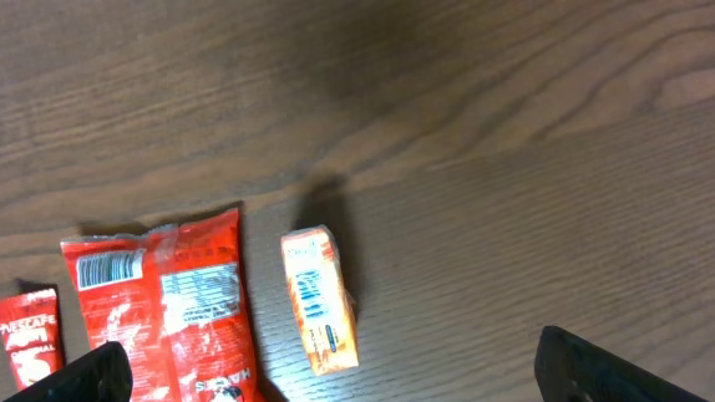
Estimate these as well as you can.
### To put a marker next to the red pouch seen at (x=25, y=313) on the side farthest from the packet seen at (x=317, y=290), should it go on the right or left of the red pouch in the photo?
left

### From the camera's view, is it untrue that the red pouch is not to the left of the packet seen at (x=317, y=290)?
yes

